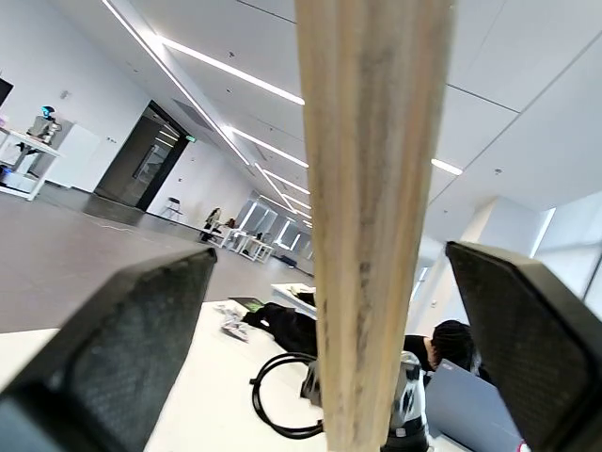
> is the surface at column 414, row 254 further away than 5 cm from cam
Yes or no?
yes
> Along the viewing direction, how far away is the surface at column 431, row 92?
6.2 cm
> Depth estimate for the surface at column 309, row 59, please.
6.1 cm
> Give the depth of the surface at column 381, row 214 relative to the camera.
7.1 cm
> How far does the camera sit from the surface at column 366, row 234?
7.2 cm
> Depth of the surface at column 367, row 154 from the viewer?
6.4 cm
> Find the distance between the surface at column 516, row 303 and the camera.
6.2 cm
